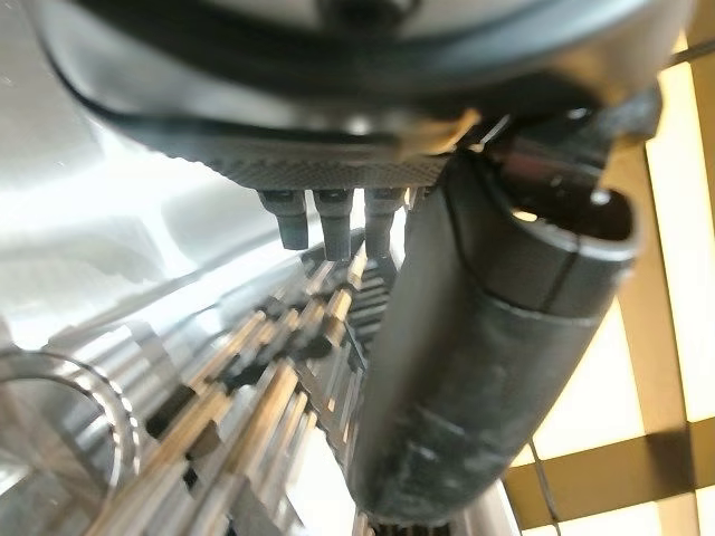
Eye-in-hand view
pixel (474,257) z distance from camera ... 46 mm.
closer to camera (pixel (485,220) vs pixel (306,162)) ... Pixel (485,220).
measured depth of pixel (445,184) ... 52 mm.
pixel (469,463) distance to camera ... 60 mm.
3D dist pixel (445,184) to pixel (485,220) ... 10 mm.
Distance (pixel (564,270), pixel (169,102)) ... 61 mm.
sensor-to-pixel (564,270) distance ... 43 mm.
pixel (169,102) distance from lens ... 50 mm.
